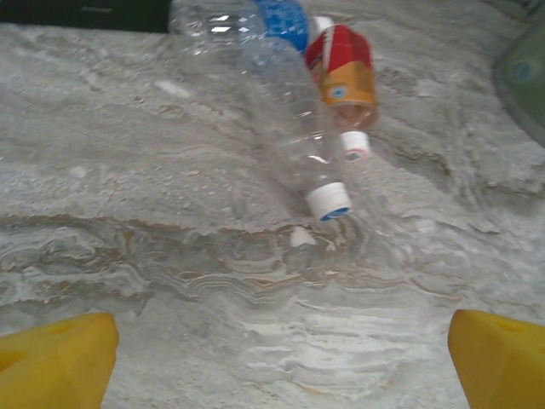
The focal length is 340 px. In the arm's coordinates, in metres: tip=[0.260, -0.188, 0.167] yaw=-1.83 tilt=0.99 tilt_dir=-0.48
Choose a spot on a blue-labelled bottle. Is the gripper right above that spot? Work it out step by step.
Blue-labelled bottle: at (283, 19)
Where the gripper would land: (210, 365)
Gap right in the image: about 0.028 m
Gap up in the image: about 0.280 m
Image right, in the arm's axes = (cos(yaw), sin(yaw)) = (cos(-1.83), sin(-1.83)) = (-0.256, -0.967)
Image up, in the arm's axes = (-sin(yaw), cos(yaw)) = (0.967, -0.256)
Move = gap right * image right + gap up * image up = 0.028 * (-0.256, -0.967) + 0.280 * (0.967, -0.256) = (0.264, -0.099) m
Target = tip + move = (0.260, -0.188) + (0.264, -0.099) = (0.524, -0.287) m
Length of the move = sqrt(0.264^2 + (-0.099)^2) = 0.282 m
Lined up (within 0.02 m)? 0.282 >= 0.02, so no
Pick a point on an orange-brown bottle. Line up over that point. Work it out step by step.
Orange-brown bottle: at (347, 81)
Where the gripper would land: (210, 365)
Gap right in the image: about 0.089 m
Gap up in the image: about 0.225 m
Image right, in the arm's axes = (cos(yaw), sin(yaw)) = (cos(-1.83), sin(-1.83)) = (-0.256, -0.967)
Image up, in the arm's axes = (-sin(yaw), cos(yaw)) = (0.967, -0.256)
Move = gap right * image right + gap up * image up = 0.089 * (-0.256, -0.967) + 0.225 * (0.967, -0.256) = (0.195, -0.144) m
Target = tip + move = (0.260, -0.188) + (0.195, -0.144) = (0.455, -0.332) m
Length of the move = sqrt(0.195^2 + (-0.144)^2) = 0.242 m
Lined up to begin with (within 0.02 m)? 0.242 >= 0.02, so no
